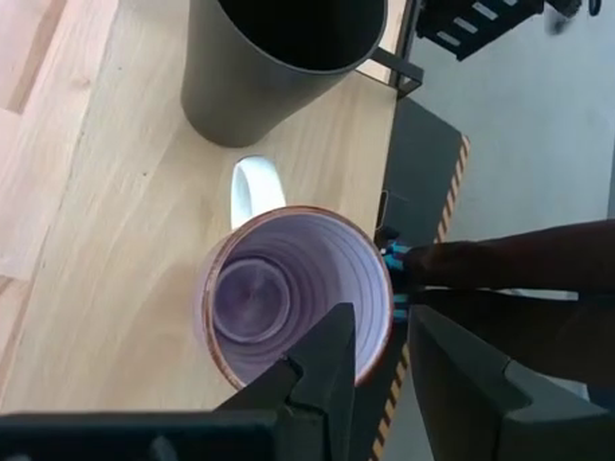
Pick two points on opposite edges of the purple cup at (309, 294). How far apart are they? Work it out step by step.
Actual span ≈ 8.6 cm
Endpoints: (196, 299), (390, 292)
Span in pixels = sqrt((390 - 196)^2 + (299 - 292)^2) = 194 px
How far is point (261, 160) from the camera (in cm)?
20.5
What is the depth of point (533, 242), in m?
0.955
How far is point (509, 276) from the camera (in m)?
1.014
